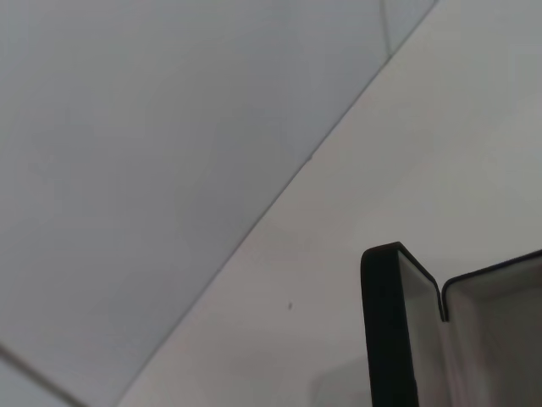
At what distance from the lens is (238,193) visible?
0.37 m

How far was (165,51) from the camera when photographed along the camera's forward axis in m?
0.28

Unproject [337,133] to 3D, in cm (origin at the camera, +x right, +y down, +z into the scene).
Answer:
(6.1, -6.2, 43.9)

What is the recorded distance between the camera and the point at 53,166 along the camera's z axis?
255 millimetres

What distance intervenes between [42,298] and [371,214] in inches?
8.84

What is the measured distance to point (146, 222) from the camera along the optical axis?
1.024 ft

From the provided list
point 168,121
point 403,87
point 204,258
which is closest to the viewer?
point 168,121

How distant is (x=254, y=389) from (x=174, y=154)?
0.15 meters

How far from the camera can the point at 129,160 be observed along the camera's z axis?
287mm

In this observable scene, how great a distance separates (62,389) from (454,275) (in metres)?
0.25

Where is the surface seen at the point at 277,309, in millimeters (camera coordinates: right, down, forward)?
(8, 71, 352)

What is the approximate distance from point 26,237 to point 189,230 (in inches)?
4.33

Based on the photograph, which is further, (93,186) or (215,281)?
(215,281)

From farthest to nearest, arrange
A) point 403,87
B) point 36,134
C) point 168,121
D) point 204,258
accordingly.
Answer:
1. point 403,87
2. point 204,258
3. point 168,121
4. point 36,134

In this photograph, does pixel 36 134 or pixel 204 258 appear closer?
pixel 36 134

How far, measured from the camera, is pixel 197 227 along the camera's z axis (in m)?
0.35

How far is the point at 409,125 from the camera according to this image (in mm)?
420

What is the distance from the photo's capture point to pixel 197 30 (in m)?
0.30

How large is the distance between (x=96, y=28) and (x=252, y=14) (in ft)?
0.37

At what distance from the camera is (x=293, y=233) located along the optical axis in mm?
389

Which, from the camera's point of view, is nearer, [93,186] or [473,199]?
[93,186]

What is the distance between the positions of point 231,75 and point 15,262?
167mm

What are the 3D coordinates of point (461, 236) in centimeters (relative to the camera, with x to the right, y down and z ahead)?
(13.0, 2.1, 34.3)
